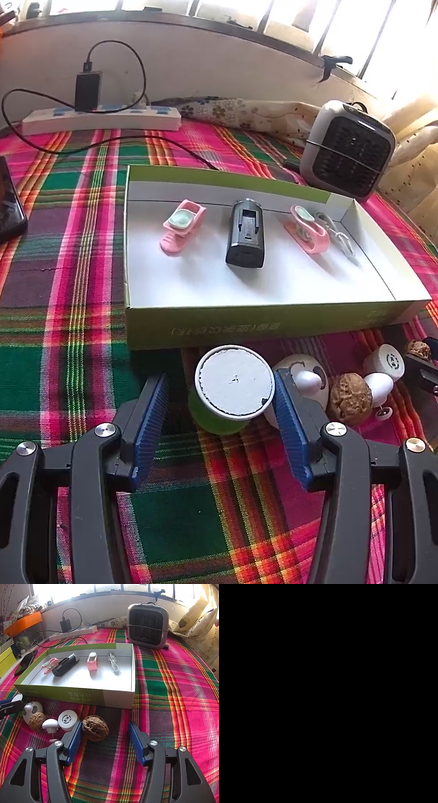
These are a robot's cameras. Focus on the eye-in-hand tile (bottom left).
* **the walnut seen at (95, 727) width across:** 0.026 meters
